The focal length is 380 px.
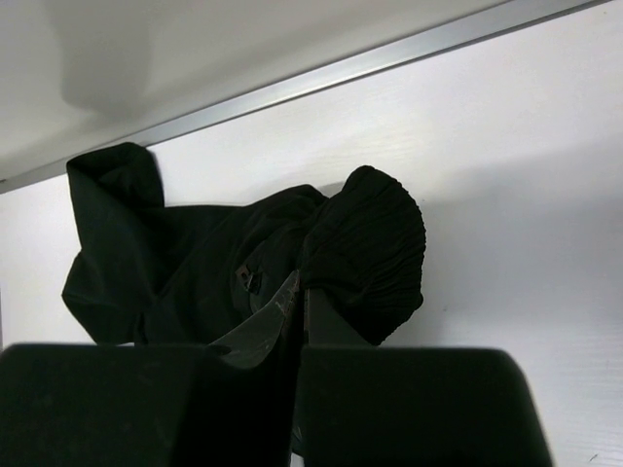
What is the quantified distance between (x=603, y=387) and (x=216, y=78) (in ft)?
1.405

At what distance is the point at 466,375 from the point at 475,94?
1.071ft

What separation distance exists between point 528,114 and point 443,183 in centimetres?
8.2

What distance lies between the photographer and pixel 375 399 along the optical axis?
0.031 m

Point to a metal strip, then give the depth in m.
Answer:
[341, 74], 0.367 m

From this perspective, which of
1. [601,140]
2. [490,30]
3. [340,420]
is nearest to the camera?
[340,420]

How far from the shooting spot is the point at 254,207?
385 mm

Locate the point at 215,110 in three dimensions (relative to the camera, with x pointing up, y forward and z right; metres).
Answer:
(0.135, 0.428, -0.118)

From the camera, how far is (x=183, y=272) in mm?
412

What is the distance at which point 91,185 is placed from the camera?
438mm

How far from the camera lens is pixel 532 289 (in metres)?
0.288

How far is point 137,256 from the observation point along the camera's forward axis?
41.7 cm

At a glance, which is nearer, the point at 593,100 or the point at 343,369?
the point at 343,369

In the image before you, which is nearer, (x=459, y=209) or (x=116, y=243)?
(x=459, y=209)

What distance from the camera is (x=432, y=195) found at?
0.323 m

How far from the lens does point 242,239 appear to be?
14.91 inches

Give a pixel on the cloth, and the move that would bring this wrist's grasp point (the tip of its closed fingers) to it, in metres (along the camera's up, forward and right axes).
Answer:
[365, 249], offset (0.011, 0.007, 0.024)

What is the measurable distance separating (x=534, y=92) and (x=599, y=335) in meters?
0.186

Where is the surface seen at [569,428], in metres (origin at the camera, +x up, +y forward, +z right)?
(-0.144, 0.275, 0.182)
